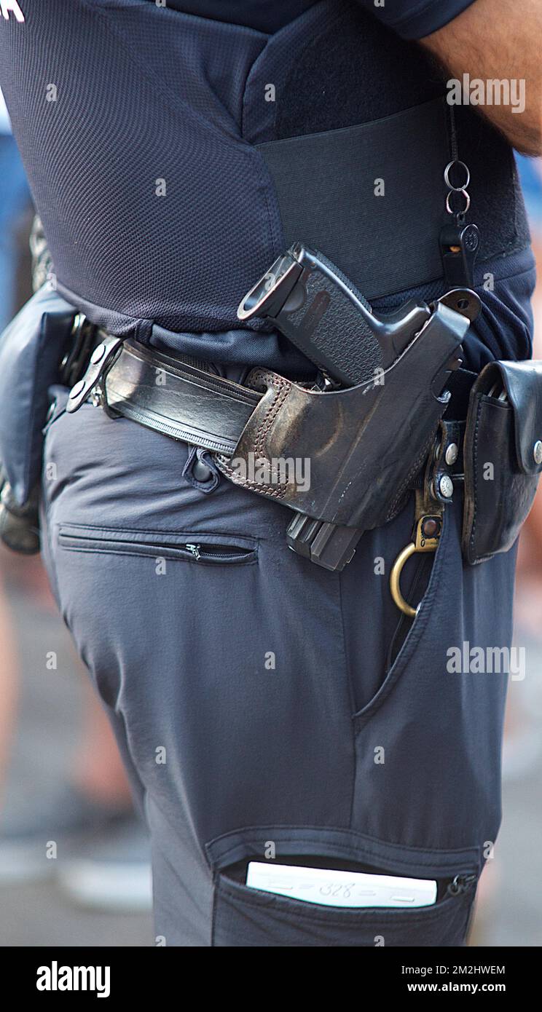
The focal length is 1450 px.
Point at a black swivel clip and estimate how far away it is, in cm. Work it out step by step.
Position in the image: (458, 234)
Endpoints: (457, 161), (459, 287)
Apparent span = √((459 − 457)² + (287 − 161)²) = 126 px
True span ≈ 8.0 cm
Distance = focal length × true span / apparent span = 1450 × 8.0 / 126 = 92.1 cm
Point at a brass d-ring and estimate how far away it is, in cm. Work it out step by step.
Position in the image: (414, 547)
Endpoints: (396, 604), (432, 513)
Apparent span = √((432 − 396)² + (604 − 513)²) = 98 px
True span ≈ 6.2 cm
Distance = focal length × true span / apparent span = 1450 × 6.2 / 98 = 91.7 cm
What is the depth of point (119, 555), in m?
0.923
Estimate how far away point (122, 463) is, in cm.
93.4
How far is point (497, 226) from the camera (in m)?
0.947
